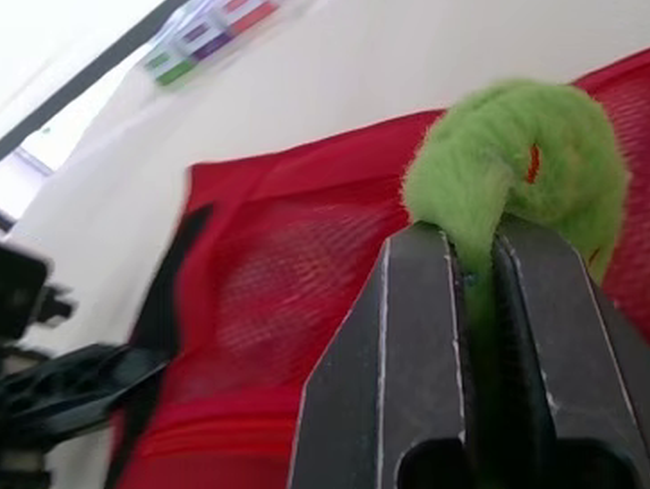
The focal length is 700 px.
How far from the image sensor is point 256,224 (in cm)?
27.1

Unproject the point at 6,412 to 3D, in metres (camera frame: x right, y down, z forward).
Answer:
(-0.132, 0.070, 0.305)

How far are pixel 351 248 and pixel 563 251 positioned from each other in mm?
144

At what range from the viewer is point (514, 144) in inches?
3.39

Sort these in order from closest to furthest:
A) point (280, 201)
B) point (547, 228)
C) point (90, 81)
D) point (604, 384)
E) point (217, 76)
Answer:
point (604, 384)
point (547, 228)
point (280, 201)
point (217, 76)
point (90, 81)

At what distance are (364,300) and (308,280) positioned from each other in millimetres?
153

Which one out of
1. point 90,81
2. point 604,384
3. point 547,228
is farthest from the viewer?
point 90,81

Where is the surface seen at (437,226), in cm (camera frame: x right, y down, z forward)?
(1.4, -0.2, 8.7)

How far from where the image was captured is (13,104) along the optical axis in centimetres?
111.5

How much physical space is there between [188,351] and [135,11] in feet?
2.532

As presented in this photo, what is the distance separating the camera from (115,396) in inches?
11.36

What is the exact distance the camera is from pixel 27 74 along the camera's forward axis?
1058 mm

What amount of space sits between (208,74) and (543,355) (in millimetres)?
597

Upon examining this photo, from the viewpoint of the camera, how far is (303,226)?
24.7cm

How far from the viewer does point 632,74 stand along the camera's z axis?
193mm

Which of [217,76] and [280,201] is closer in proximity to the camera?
[280,201]

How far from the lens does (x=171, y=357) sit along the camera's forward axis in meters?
0.279

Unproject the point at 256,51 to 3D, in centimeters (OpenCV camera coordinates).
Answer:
(-5.5, -15.9, 56.7)

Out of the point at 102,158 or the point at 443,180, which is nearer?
the point at 443,180

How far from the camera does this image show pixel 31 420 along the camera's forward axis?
306 millimetres

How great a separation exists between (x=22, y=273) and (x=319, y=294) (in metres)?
0.206

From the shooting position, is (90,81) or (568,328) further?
(90,81)

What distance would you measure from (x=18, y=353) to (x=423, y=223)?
0.968ft
